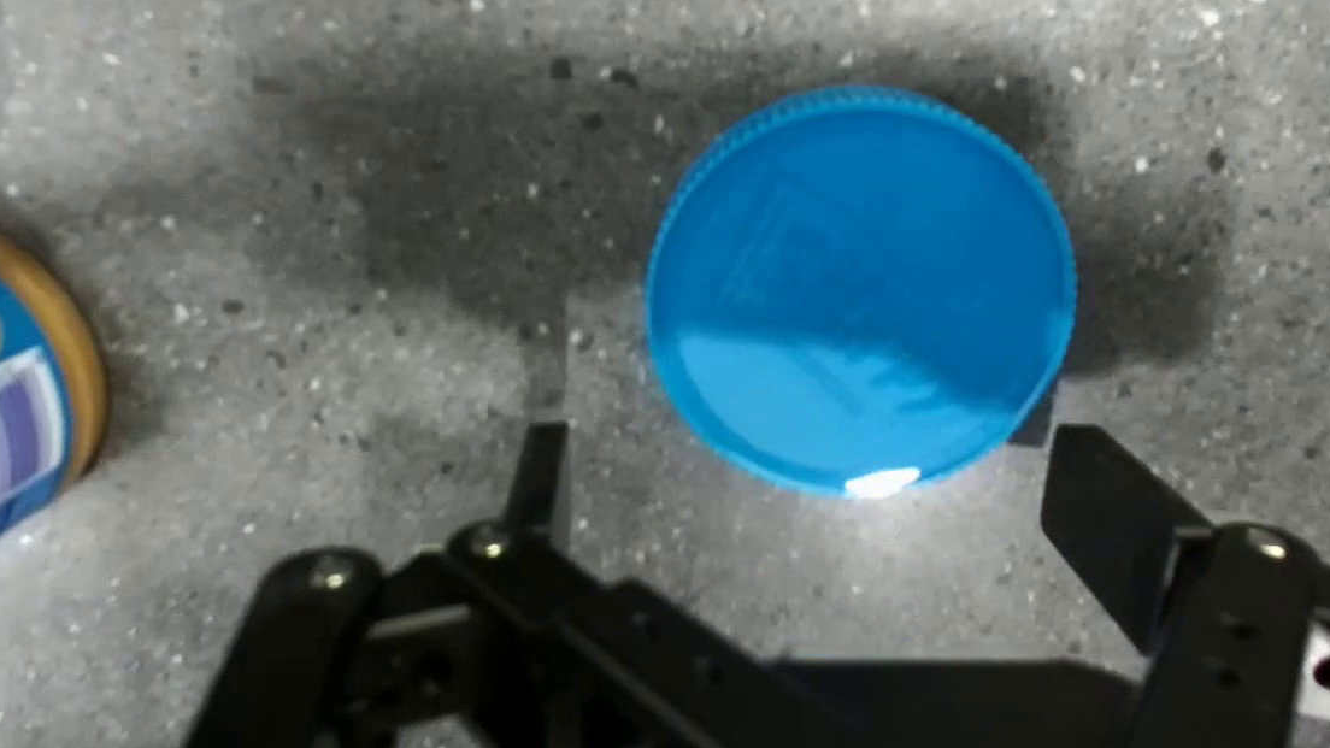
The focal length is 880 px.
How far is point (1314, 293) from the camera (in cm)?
15.8
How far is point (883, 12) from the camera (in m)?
0.150
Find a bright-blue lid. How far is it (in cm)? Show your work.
Location: (865, 269)
Endpoints: (662, 227), (1061, 360)
Size in pixels = sqrt((1061 - 662)^2 + (360 - 227)^2) = 421 px
Real size ≈ 6.5 cm
Distance = focal length * real size / size in pixels = 880 * 6.5 / 421 = 13.6 cm
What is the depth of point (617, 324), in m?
0.176
